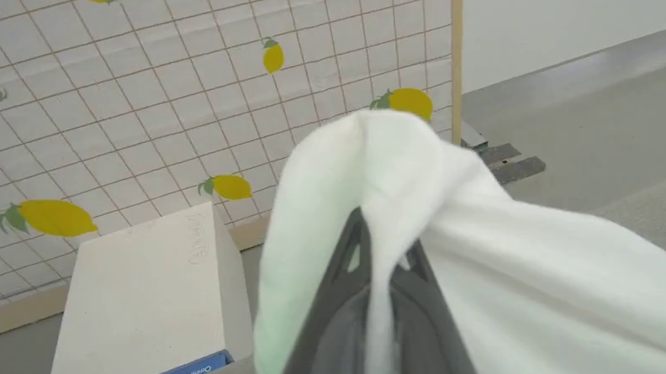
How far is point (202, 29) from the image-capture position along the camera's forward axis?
1.807 ft

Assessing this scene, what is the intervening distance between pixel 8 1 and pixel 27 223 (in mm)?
332

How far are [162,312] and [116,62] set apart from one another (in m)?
0.332

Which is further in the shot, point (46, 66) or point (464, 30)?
point (464, 30)

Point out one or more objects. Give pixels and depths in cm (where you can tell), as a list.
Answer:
- lemon-print tiled panel (81, 71): 54.0 cm
- rigid white box (139, 313): 56.8 cm
- garment (584, 339)

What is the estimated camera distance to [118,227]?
0.699 metres

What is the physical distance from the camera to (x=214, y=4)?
53.6 centimetres

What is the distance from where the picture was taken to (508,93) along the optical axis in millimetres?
1084

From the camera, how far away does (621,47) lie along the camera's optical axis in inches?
45.37

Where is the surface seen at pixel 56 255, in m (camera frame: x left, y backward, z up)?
(0.454, -0.698, -0.113)

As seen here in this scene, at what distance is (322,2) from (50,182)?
0.469 m

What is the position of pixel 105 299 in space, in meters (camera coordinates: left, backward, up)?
(0.323, -0.600, -0.160)

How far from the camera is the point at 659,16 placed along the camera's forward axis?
983 mm

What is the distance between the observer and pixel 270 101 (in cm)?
63.8

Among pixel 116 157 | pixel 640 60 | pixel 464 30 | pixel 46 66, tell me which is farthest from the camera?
pixel 640 60

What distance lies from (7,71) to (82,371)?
14.93 inches

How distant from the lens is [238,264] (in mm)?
746

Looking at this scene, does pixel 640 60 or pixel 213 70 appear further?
pixel 640 60
